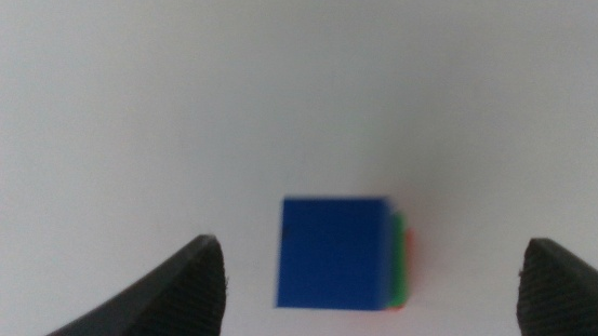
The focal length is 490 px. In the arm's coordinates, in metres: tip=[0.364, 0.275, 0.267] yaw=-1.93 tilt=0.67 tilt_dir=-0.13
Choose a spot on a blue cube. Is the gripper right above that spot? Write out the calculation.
Blue cube: at (335, 261)
Spot straight below the gripper: (416, 287)
Error right in the picture ≈ -0.028 m
Error up in the picture ≈ 0.009 m
Picture right, in the arm's axes = (cos(yaw), sin(yaw)) = (cos(-1.93), sin(-1.93)) = (-0.352, -0.936)
Picture up, in the arm's axes = (-sin(yaw), cos(yaw)) = (0.936, -0.352)
Move = error right × picture right + error up × picture up = -0.028 × (-0.352, -0.936) + 0.009 × (0.936, -0.352) = (0.018, 0.023) m
New position = tip + move = (0.364, 0.275) + (0.018, 0.023) = (0.382, 0.298) m
Length of the move = √(0.018² + 0.023²) = 0.029 m
Lined up (within 0.02 m)? 0.029 ≥ 0.02, so no
